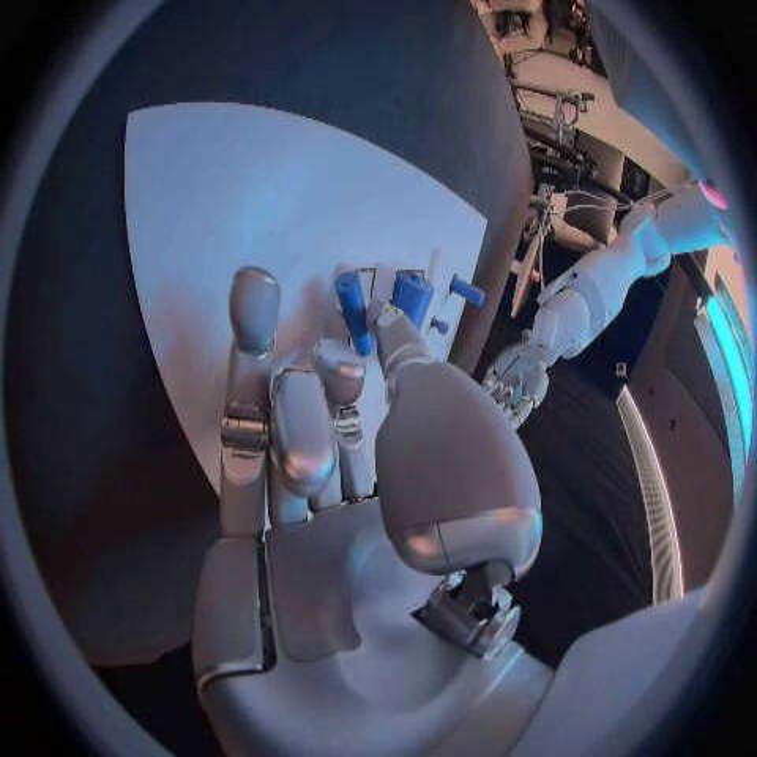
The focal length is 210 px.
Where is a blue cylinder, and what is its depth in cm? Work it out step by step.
Location: (413, 292)
Endpoints: (394, 292), (428, 304)
Apparent span = √((428 − 394)² + (304 − 292)²) = 36 px
True span ≈ 2.7 cm
Depth = focal length × true span ÷ apparent span = 210 × 2.7 ÷ 36 = 15.8 cm
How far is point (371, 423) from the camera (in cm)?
26.8
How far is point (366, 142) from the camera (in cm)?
10.1
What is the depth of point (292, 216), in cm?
9.2
